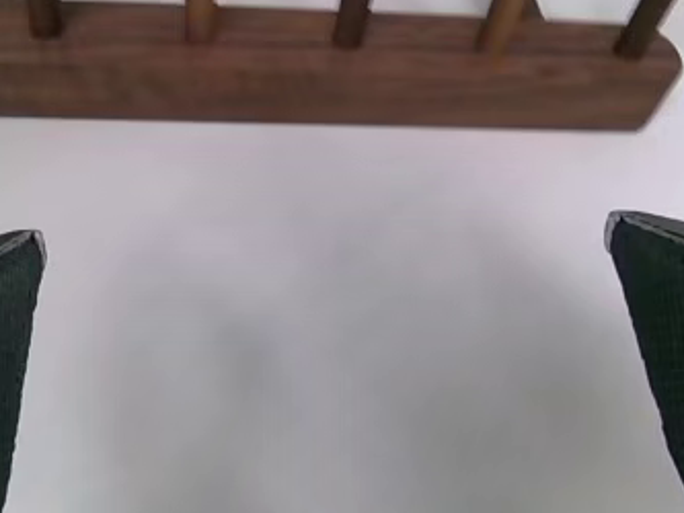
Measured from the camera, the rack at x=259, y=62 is 7.6 in away.
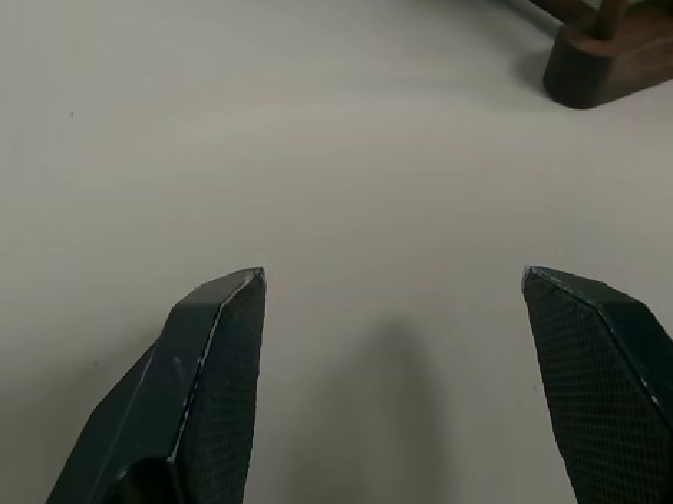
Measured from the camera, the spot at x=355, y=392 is 4.6 in away.
